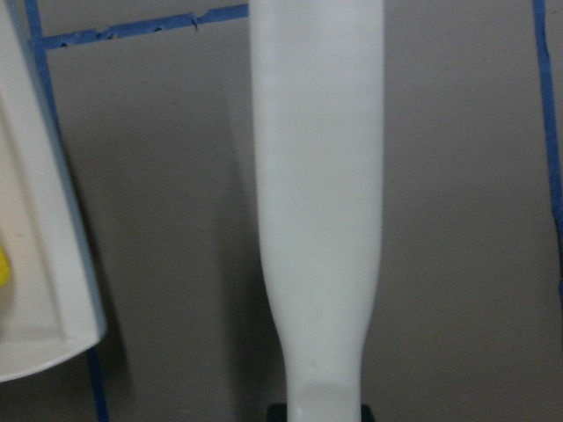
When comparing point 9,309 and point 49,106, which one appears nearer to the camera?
point 9,309

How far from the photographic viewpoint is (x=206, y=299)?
1.123 feet

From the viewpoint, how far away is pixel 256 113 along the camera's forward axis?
5.03 inches

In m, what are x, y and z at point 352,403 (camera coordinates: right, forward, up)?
(0.021, 0.125, -0.060)

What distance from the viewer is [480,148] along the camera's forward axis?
0.330 meters

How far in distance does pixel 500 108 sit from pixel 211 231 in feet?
0.837

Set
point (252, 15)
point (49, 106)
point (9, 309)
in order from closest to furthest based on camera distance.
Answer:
1. point (252, 15)
2. point (9, 309)
3. point (49, 106)

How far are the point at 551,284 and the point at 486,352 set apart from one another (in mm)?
78

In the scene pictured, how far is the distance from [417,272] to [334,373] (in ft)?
0.777

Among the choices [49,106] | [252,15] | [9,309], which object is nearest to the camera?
[252,15]

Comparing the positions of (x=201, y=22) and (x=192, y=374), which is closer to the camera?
(x=201, y=22)

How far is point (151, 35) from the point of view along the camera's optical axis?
1.067 feet

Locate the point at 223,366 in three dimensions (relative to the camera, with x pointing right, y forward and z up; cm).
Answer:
(-5.0, 34.7, -13.4)

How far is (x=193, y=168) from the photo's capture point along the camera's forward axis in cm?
33.4

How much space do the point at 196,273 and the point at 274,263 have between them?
0.754 feet

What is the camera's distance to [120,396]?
0.349 metres

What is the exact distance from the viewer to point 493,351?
1.128 ft

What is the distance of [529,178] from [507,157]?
2.5cm

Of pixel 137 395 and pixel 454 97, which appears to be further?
pixel 137 395

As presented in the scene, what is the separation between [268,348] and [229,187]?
0.140 meters

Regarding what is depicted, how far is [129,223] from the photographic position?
13.30 inches

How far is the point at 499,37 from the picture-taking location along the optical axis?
322 millimetres

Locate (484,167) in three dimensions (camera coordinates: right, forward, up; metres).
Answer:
(0.164, 0.331, 0.034)
